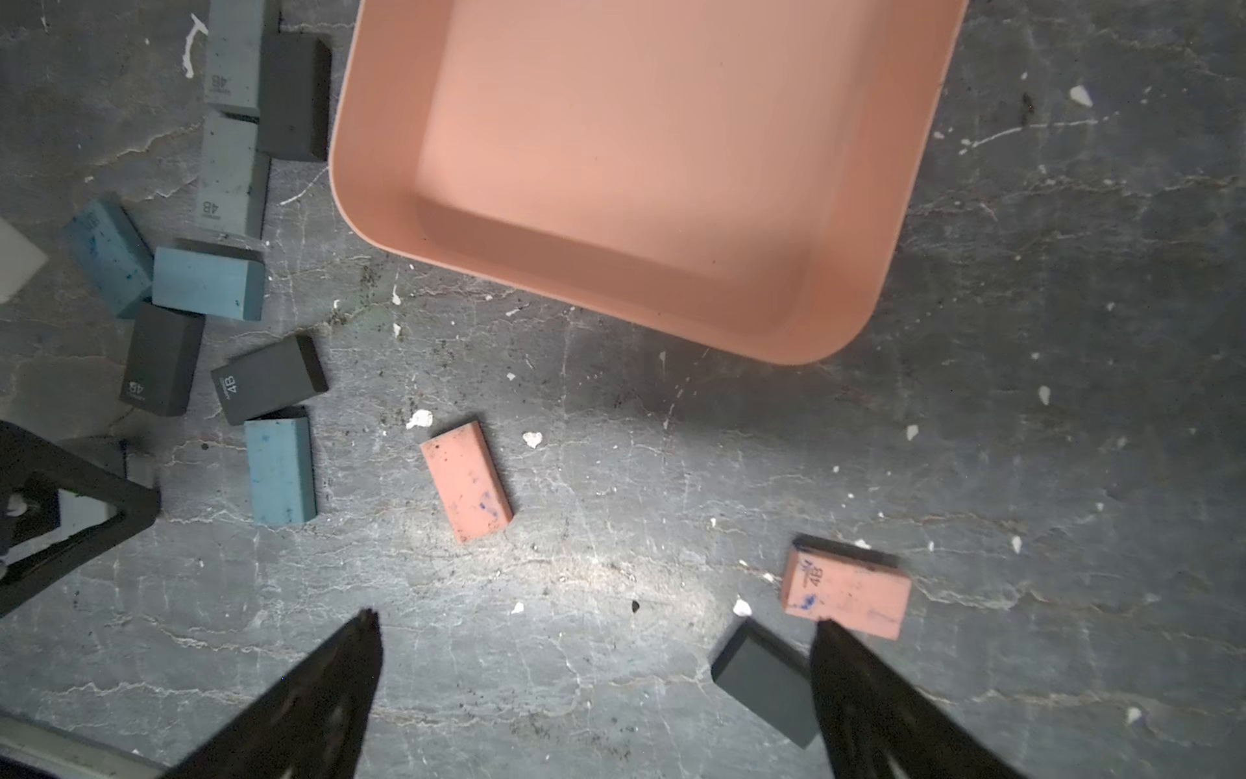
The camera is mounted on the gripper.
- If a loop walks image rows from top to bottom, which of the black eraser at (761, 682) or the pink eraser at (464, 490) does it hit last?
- the black eraser
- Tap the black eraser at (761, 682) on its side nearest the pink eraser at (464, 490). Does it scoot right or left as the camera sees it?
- right
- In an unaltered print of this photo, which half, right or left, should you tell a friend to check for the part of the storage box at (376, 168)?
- left
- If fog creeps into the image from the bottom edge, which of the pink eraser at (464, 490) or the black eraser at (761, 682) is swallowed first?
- the black eraser
